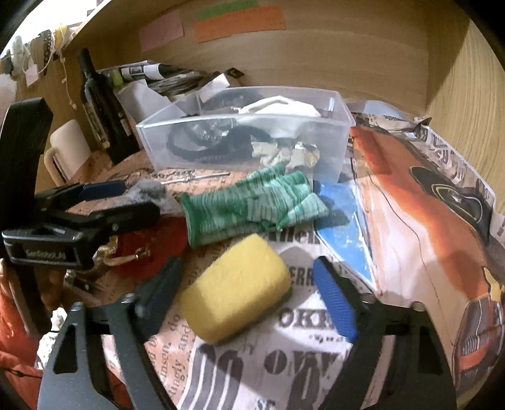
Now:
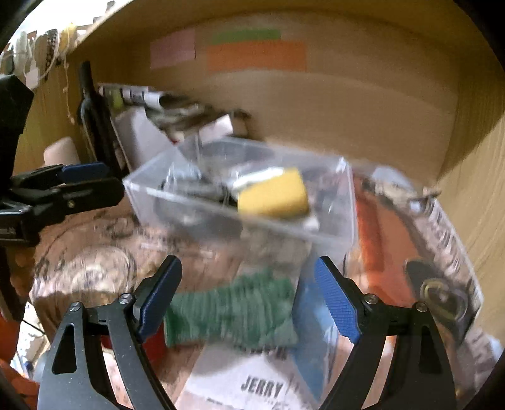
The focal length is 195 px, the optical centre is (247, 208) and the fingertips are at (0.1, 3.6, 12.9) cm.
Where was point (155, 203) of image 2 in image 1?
[169, 136]
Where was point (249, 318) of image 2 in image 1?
[273, 196]
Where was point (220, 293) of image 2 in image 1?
[239, 186]
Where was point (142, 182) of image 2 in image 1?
[154, 121]
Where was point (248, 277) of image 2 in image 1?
[263, 172]
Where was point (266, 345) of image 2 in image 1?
[296, 214]
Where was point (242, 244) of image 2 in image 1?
[255, 162]
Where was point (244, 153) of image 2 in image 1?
[242, 99]
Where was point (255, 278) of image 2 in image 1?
[269, 171]
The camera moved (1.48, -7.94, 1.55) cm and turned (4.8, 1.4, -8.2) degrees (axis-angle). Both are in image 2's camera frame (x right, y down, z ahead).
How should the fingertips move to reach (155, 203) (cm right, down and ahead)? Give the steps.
In image 1: (169, 136)
Lens distortion: too large to triangulate
Depth ≈ 20.5 cm
Right of the camera ≈ -10.5 cm
Down from the camera ≈ -0.6 cm
Offset = (right, down, depth) - fingertips = (-10.5, -0.6, 20.5) - (0.1, 3.6, 12.9) = (-10.6, -4.2, 7.6) cm
Is that point where the fingertips would close? no
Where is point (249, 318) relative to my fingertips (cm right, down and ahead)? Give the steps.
In image 1: (273, 196)
Lens distortion: too large to triangulate
Depth ≈ 13.4 cm
Right of the camera ≈ 0.1 cm
Down from the camera ≈ 8.5 cm
Offset = (right, down, depth) - fingertips = (0.1, 8.5, 13.4) - (0.1, 3.6, 12.9) = (0.0, 4.9, 0.5) cm
Is that point where the fingertips would close? no
